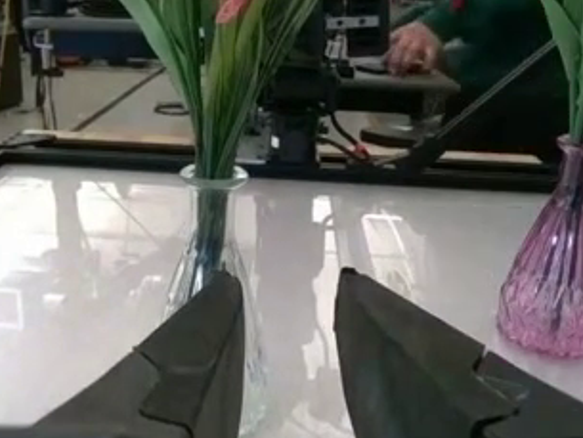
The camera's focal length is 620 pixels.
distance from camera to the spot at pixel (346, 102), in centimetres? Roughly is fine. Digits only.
117

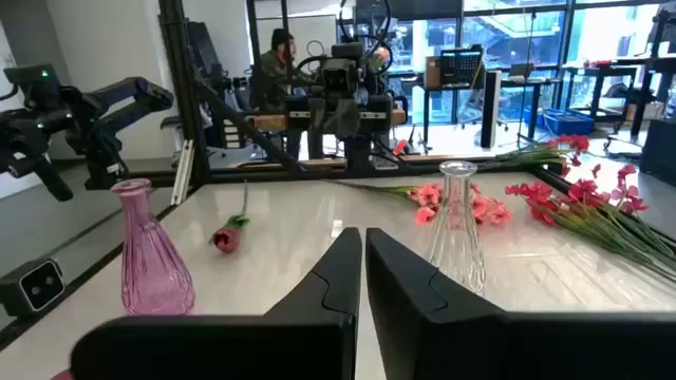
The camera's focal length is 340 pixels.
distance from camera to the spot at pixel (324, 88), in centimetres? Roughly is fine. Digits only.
58

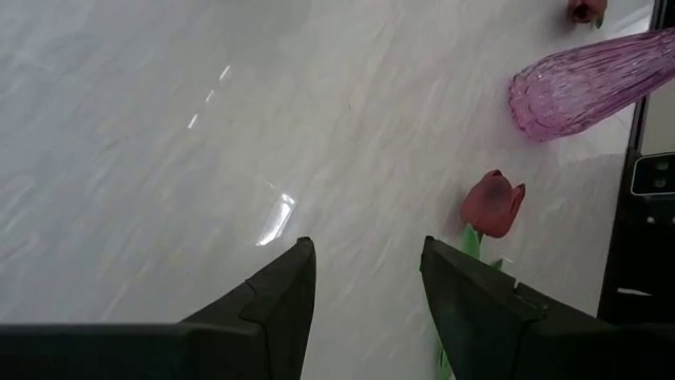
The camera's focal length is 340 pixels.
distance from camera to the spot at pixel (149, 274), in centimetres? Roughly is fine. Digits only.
19

